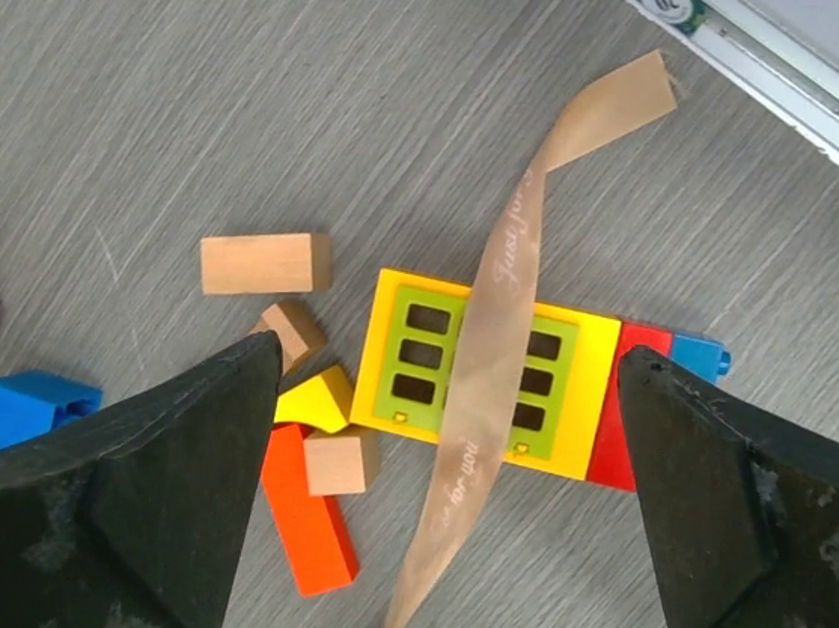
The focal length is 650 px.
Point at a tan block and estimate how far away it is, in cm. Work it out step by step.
Location: (253, 264)
Edges: (202, 266), (330, 261)
Size in the image = sqrt((330 - 202)**2 + (266 - 261)**2) = 128 px
True size ~ 5.4 cm
Distance = focal length * true size / size in the image = 650 * 5.4 / 128 = 27.4 cm
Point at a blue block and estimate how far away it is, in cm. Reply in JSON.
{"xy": [30, 401], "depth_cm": 28.6}
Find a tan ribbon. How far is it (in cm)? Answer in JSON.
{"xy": [625, 100], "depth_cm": 27.4}
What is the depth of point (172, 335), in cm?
31.0
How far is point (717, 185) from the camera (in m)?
0.273
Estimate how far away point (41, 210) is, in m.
0.320
